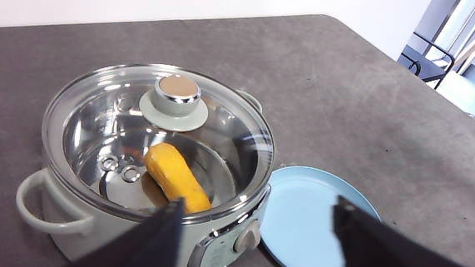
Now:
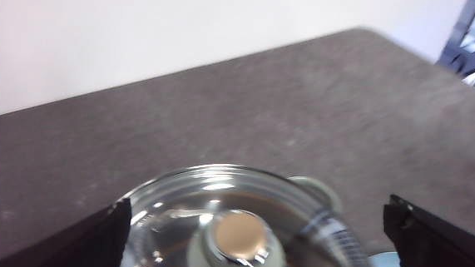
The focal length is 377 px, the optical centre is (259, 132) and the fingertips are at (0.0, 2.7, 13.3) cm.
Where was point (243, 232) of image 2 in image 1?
[181, 86]
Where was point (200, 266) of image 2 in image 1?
[147, 107]
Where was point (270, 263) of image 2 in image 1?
[196, 111]
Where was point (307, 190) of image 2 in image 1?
[240, 95]
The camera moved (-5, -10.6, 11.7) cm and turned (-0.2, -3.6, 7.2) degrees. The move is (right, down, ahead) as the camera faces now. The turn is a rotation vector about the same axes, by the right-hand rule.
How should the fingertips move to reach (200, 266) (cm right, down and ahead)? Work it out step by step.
In image 1: (147, 107)
Lens distortion: small
Corrected for the turn = (147, 107) rotated by (0.2, 3.6, -7.2) degrees = (170, 119)
Parallax in y = 119 - 266 = -147 px
Pixels from centre = 119 - 132 = -13 px
Depth = (focal length * move down - pixels from centre * move ahead) / parallax = (377 * (-10.6) - (-13) * 11.7) / (-147) = (-3996.2 - (-152.1)) / (-147) = -3844.1 / (-147) = 26.2 cm
Right of the camera = (x - centre x) * depth / focal length = (200 - 259) * 26.2 / 377 = -4.1 cm
Down from the camera = (y - centre y) * depth / focal length = (266 - 132) * 26.2 / 377 = 9.3 cm
From the fingertips = (right, down, depth) - fingertips = (-4.1, 9.3, 26.2) - (0.0, 2.7, 13.3) = (-4.1, 6.6, 12.9) cm
If I closed now, would that point be between the fingertips? no
